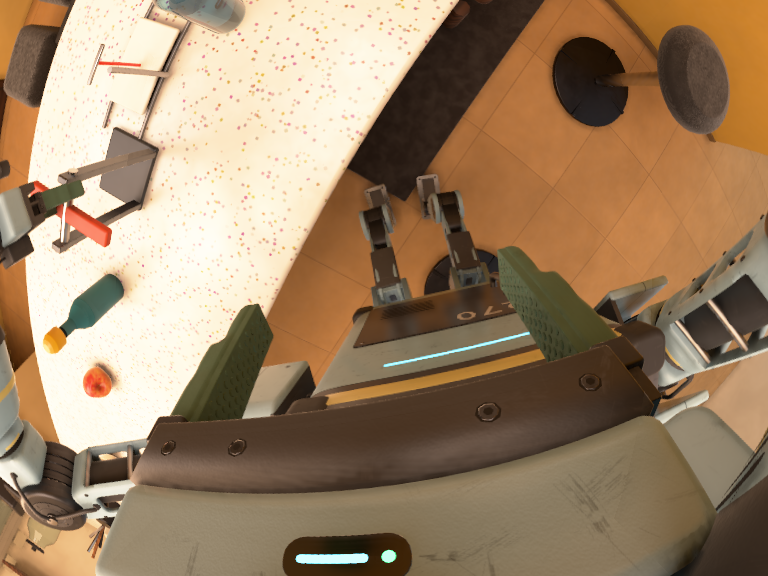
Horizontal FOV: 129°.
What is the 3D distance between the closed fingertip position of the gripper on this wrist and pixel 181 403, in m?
0.09

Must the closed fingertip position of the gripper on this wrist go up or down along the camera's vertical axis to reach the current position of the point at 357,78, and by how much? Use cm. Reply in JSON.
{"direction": "up", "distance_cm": 32.0}

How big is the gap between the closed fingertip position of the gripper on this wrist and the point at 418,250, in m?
1.43

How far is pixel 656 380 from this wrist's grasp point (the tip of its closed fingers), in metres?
0.28

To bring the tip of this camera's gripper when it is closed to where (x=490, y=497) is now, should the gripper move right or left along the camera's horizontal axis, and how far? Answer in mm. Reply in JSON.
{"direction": "right", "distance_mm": 18}

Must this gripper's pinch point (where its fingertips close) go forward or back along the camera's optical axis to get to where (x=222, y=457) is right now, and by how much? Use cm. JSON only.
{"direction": "back", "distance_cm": 9.4}

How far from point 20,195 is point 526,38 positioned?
1.65 metres

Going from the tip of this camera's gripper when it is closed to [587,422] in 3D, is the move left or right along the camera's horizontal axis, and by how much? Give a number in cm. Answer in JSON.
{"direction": "right", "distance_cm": 3.7}

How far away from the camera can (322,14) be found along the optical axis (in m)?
0.40

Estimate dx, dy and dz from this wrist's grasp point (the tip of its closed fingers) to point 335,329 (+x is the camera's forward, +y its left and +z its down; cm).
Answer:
(160.0, 25.0, 21.3)

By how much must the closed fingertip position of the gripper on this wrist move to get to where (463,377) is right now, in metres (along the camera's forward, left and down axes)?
(0.106, -0.065, 0.068)

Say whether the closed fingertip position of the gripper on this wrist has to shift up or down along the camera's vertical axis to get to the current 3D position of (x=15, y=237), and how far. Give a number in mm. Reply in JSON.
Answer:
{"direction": "up", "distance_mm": 52}

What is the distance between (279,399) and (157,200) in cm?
46.2

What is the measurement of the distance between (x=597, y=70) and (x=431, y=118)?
0.83 meters

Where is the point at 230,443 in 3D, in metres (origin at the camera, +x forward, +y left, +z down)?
(0.062, 0.033, 0.033)

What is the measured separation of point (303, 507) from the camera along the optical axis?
4.6cm

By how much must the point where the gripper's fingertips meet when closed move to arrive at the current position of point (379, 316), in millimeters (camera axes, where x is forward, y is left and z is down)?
(416, 5, 44)

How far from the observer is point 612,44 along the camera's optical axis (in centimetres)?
106.4

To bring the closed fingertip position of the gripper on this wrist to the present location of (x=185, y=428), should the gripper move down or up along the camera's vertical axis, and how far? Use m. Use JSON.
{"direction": "down", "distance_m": 0.031}

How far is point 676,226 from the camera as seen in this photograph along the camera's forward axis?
58.95 inches
